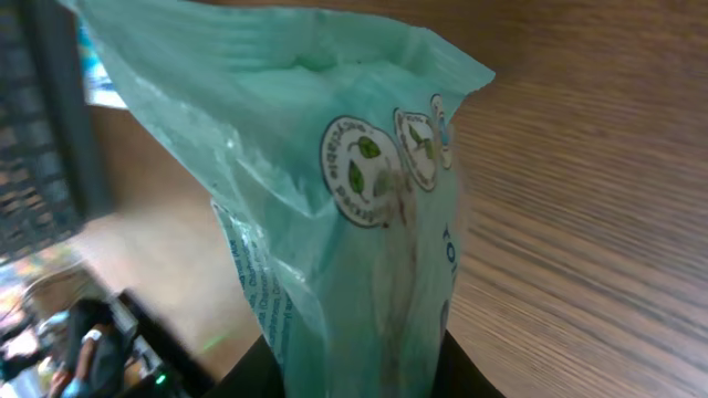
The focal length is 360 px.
Operator: How far apart are point (448, 348) and point (656, 374) in real space, point to point?
Robot: I'd say 10.5 cm.
Operator: What's the camera depth reading for point (448, 348)?
Robot: About 7.7 cm.
Operator: Is point (656, 374) less than 20 cm away from where the picture was taken? (yes/no)
Robot: yes
Operator: How far into the scene is point (538, 284), counting from the camera?
Robot: About 14.4 cm from the camera.
Operator: Report the depth value at point (604, 273).
Robot: Maybe 12.7 cm.
Operator: Tell me whether point (99, 176) is closer to the camera than point (197, 231). (yes/no)
Robot: no
Operator: So how far away from us is point (144, 195) in this picture?
Robot: I'd say 39.4 cm.
